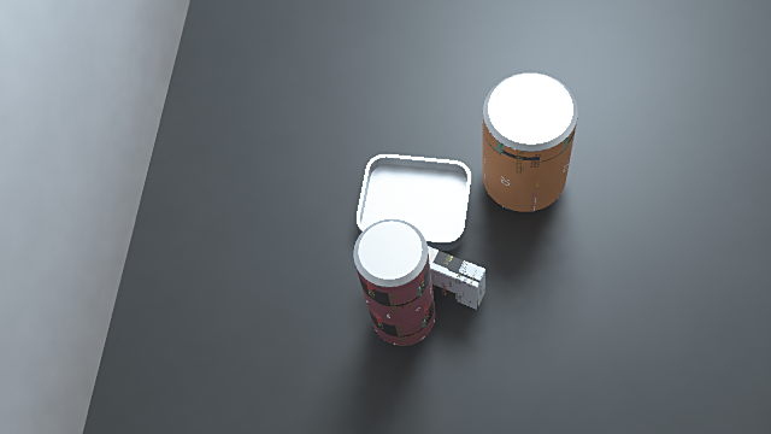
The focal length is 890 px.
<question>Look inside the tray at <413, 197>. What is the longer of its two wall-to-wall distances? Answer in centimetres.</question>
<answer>8.8</answer>
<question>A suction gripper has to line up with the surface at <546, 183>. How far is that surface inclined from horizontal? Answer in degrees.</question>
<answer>90</answer>
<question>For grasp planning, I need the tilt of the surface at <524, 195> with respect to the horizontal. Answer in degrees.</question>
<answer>90</answer>
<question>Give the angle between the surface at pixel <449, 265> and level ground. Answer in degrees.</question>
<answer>0</answer>
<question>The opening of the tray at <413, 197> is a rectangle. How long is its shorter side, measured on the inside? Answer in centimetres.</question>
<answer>7.5</answer>
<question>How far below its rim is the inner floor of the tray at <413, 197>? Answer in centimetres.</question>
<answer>1.4</answer>
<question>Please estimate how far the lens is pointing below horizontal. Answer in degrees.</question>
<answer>62</answer>
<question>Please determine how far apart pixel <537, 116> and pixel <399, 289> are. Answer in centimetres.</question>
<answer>18.3</answer>
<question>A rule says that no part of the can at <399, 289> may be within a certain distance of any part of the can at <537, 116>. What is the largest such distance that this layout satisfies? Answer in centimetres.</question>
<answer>10.5</answer>
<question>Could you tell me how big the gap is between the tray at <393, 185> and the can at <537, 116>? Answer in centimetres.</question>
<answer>1.0</answer>
